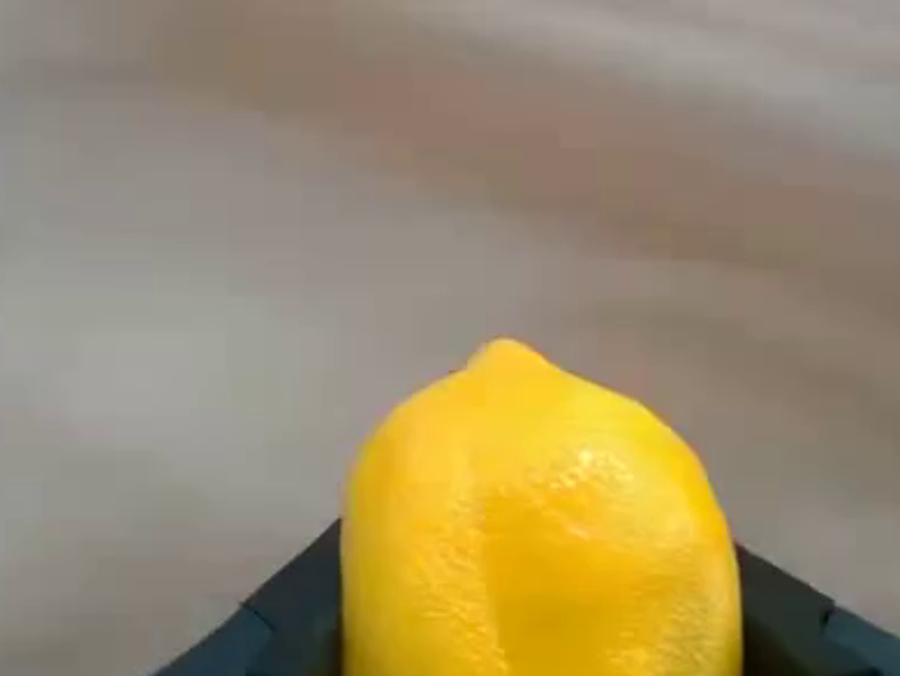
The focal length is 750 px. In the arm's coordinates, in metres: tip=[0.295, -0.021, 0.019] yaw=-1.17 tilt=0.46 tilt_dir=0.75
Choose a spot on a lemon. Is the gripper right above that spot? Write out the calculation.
Lemon: pixel (544, 589)
Where the gripper would land: (536, 544)
Gap right in the image ~ 0.004 m
Gap up in the image ~ -0.001 m
Image right, in the arm's axes = (cos(yaw), sin(yaw)) = (cos(-1.17), sin(-1.17)) = (0.390, -0.921)
Image up, in the arm's axes = (-sin(yaw), cos(yaw)) = (0.921, 0.390)
Move = gap right * image right + gap up * image up = 0.004 * (0.390, -0.921) + (-0.001) * (0.921, 0.390) = (0.001, -0.004) m
Target = tip + move = (0.295, -0.021) + (0.001, -0.004) = (0.296, -0.025) m
Distance to move = sqrt(0.001**2 + (-0.004)**2) = 0.004 m
Lined up (within 0.02 m)? 0.004 < 0.02, so yes
